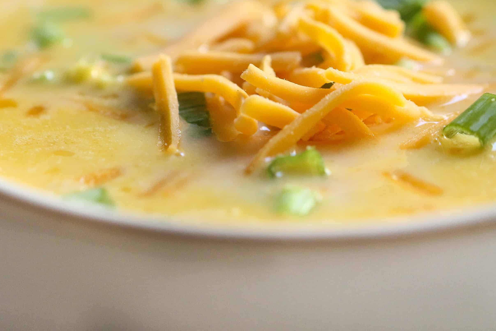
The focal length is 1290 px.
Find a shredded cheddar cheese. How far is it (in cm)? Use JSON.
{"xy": [297, 85], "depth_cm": 17.7}
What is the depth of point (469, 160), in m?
0.17
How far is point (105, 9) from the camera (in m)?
0.23
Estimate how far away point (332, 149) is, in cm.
17.7
